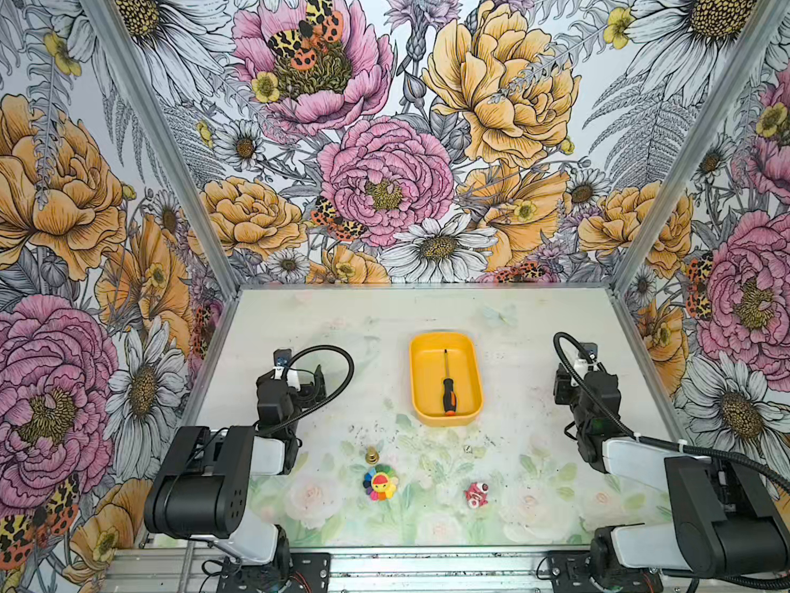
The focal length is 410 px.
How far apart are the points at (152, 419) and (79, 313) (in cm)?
30.1
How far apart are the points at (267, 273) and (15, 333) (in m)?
0.70
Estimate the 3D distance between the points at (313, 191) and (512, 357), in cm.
67.4
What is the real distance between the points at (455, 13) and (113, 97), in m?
0.67
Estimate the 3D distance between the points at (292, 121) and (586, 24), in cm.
62.3
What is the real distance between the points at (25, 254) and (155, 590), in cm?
62.1
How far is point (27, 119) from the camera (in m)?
0.60
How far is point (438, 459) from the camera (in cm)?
90.2
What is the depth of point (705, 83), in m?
0.85
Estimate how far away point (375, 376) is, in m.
1.04
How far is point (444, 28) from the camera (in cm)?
77.9
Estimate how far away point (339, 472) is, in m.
0.88
